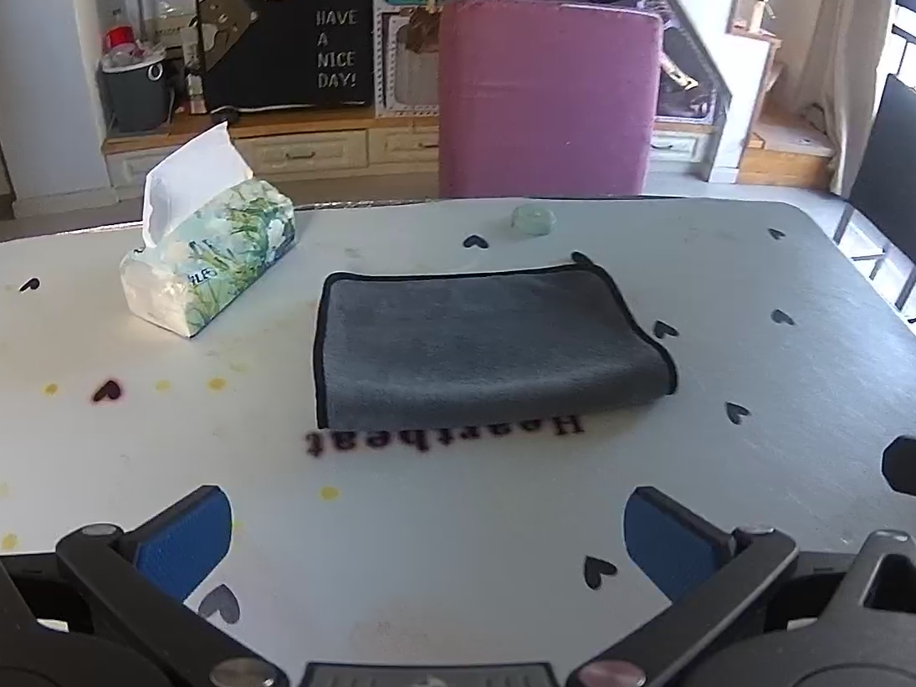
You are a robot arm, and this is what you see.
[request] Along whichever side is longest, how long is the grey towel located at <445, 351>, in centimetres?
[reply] Approx. 29.7 centimetres.
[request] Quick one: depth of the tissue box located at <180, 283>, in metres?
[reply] Approx. 0.523 metres.
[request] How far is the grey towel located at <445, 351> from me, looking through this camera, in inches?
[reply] Approx. 21.2 inches.
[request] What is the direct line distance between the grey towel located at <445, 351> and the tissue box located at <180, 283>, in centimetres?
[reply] Approx. 24.3 centimetres.
